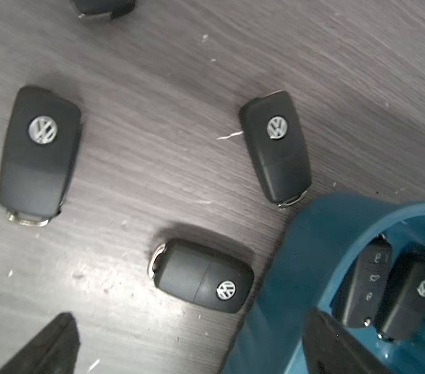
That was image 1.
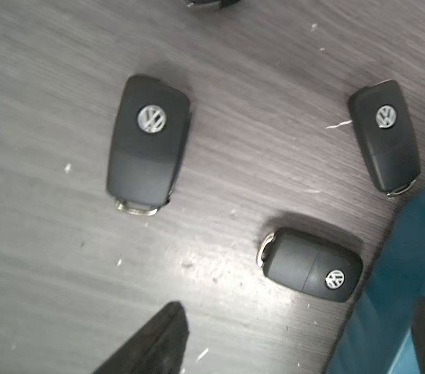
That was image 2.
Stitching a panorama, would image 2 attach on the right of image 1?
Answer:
No.
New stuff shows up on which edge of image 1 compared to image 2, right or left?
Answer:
Right.
